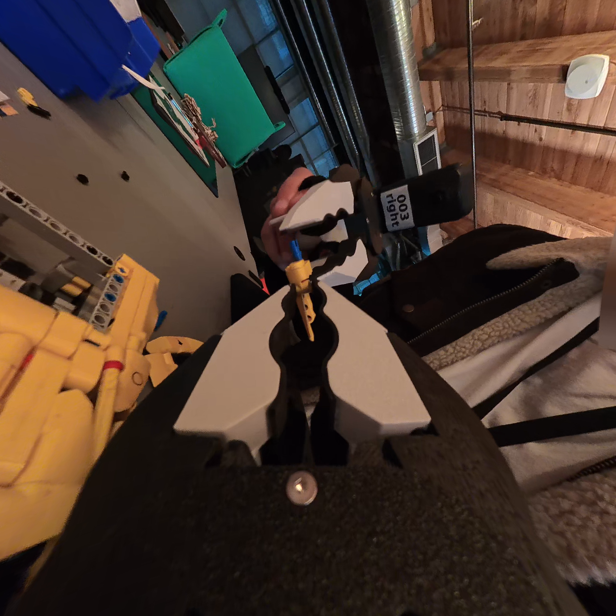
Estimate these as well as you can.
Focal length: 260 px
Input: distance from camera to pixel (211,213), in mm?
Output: 518 millimeters or so.
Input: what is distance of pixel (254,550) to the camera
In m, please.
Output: Estimated at 0.042 meters.
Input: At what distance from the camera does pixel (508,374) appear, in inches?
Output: It's 9.6 inches away.
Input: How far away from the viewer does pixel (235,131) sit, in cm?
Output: 110.1 centimeters or so.
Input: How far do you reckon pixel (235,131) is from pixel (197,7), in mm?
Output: It's about 6173 millimeters.
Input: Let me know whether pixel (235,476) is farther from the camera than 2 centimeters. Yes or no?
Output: yes
